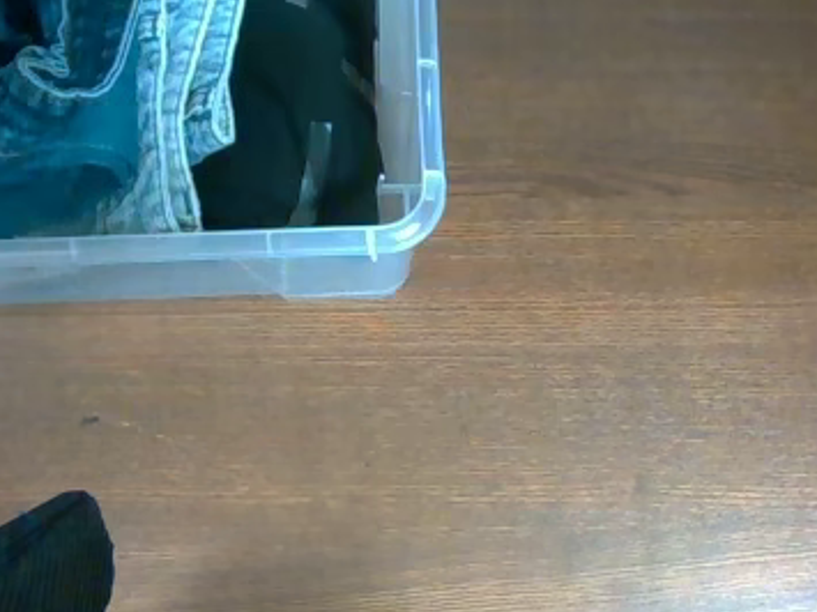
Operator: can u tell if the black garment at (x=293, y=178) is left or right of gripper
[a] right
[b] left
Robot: [b] left
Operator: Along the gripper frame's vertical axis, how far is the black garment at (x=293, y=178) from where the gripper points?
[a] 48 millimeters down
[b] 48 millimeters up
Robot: [a] 48 millimeters down
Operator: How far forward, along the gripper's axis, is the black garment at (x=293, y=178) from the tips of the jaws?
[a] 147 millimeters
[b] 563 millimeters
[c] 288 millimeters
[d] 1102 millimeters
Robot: [c] 288 millimeters
